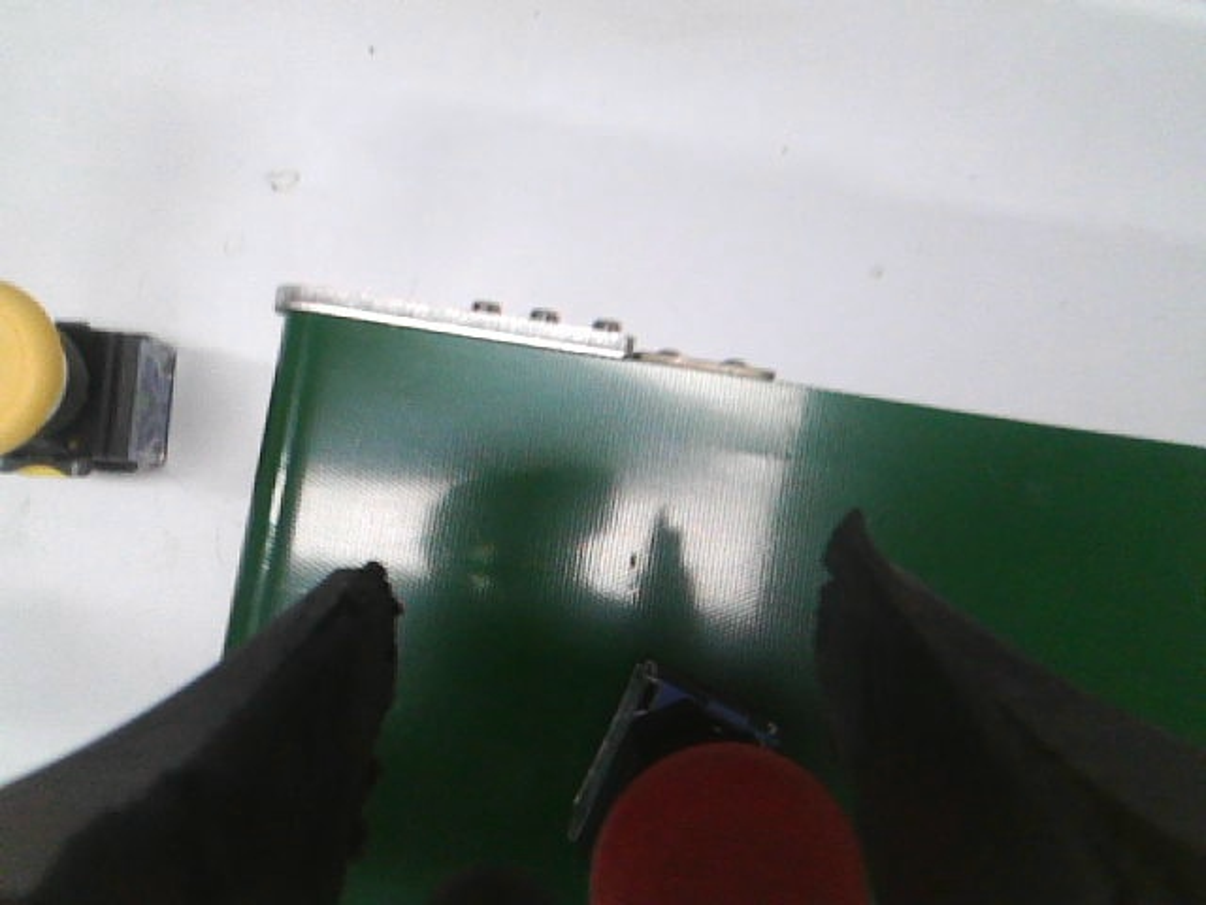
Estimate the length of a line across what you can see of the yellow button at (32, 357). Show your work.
Actual size ~ 2.9 cm
Edges: (32, 298), (32, 436)
Size in pixels = 436 - 298 = 138 px
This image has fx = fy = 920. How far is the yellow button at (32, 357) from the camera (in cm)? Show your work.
Depth = focal length * actual size / size in pixels = 920 * 2.9 / 138 = 19.3 cm
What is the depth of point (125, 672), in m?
0.258
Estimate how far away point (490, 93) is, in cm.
28.1
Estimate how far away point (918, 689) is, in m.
0.097
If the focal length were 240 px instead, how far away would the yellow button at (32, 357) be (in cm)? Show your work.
Depth = focal length * actual size / size in pixels = 240 * 2.9 / 138 = 5.0 cm
